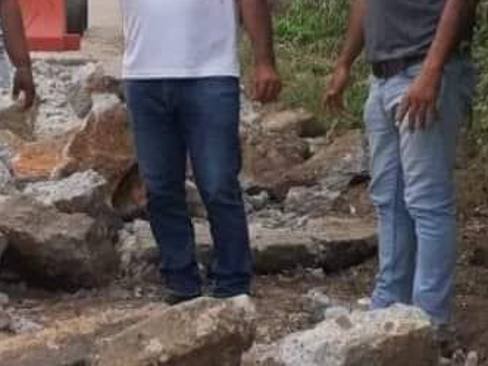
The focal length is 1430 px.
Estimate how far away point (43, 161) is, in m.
7.635
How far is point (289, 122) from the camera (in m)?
8.820
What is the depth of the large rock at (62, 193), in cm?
619.5
